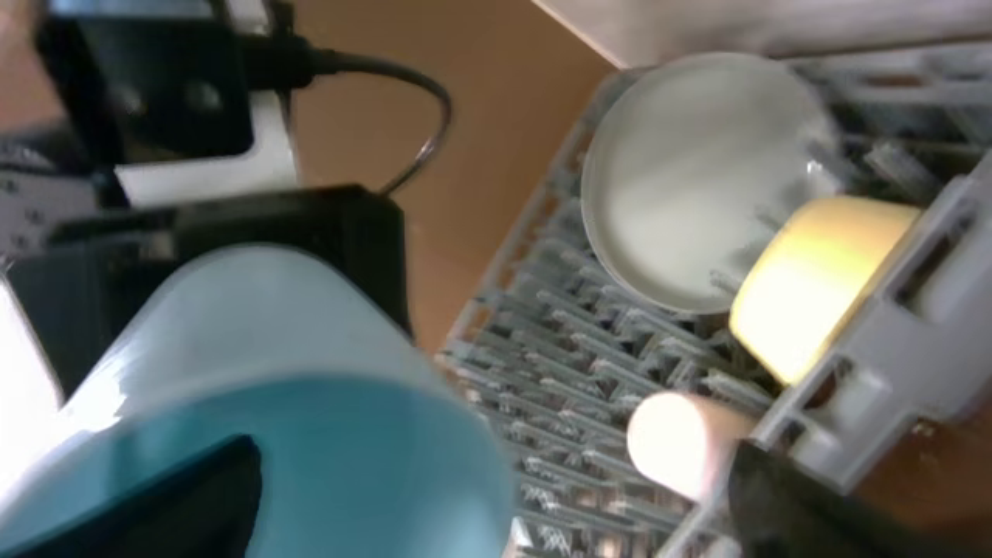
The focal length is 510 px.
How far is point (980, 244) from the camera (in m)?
0.247
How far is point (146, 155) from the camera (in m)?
0.148
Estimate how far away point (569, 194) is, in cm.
70.1
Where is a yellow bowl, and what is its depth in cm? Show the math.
Pixel: (808, 284)
Endpoints: (754, 354), (871, 200)
Apparent size = √((871 − 754)² + (354 − 200)²) = 193 px
Physical size ≈ 10.1 cm
Depth = focal length × physical size / apparent size = 510 × 10.1 / 193 = 26.7 cm
